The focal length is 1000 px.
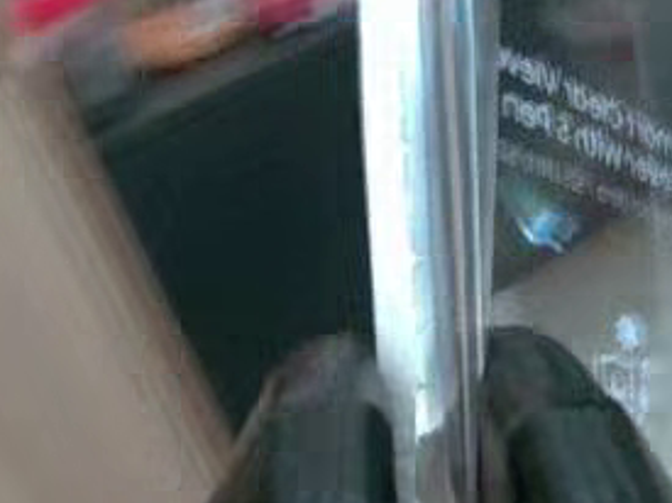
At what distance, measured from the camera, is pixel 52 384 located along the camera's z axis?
2.001ft

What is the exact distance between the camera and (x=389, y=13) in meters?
0.098

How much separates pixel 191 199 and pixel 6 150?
279 mm

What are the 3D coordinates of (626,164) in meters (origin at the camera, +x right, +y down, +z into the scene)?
(0.038, -0.011, 0.131)

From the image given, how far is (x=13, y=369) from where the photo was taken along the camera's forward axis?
59.4cm

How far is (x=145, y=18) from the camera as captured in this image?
850mm

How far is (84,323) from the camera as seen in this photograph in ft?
1.982

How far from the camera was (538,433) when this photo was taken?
2.81 inches

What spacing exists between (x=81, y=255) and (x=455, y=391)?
1.718 feet

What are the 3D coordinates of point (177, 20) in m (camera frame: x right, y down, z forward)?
(-0.134, -0.194, 0.846)

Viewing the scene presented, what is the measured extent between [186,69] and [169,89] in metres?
0.030

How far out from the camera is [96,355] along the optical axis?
617 millimetres

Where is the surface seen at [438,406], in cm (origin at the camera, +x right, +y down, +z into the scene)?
(0.9, 1.4, 8.7)

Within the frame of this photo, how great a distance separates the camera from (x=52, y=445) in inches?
24.63

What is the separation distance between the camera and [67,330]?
601 millimetres
